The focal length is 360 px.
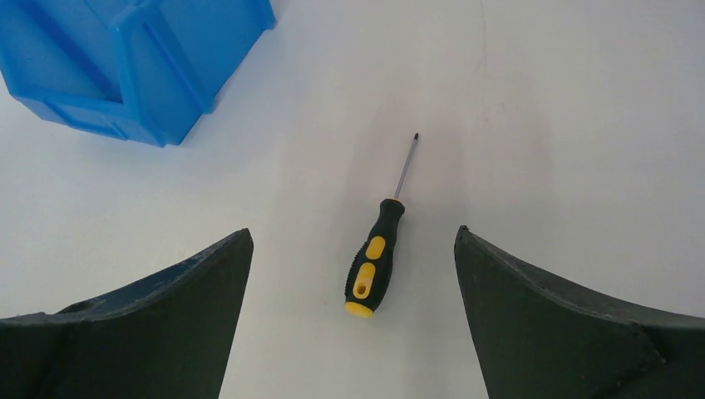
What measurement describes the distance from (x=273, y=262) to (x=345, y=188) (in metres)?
0.078

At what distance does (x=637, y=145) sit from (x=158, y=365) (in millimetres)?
327

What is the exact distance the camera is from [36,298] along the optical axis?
26.7 cm

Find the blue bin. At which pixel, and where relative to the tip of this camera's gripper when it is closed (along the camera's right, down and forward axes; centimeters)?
(159, 92), offset (-16.0, -10.5, 14.3)

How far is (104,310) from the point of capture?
7.2cm

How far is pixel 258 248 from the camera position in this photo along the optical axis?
265mm

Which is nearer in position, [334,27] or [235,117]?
[235,117]

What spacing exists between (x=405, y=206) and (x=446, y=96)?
0.390 ft

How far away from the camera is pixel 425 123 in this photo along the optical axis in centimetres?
30.6

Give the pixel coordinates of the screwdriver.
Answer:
(376, 250)

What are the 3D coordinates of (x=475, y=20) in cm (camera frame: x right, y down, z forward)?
(12.6, -18.7, 37.2)

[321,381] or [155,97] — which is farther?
[155,97]

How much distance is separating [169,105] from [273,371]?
9.19 inches

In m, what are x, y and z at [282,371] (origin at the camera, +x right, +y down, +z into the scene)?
(-0.045, 0.105, 0.218)

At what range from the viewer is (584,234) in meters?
0.237

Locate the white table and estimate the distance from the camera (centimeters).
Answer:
(582, 125), 28.4 centimeters

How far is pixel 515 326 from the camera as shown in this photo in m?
0.094

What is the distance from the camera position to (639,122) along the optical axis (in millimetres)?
278

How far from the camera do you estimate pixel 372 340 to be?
22.0 cm

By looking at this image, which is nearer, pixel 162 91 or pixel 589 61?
pixel 162 91
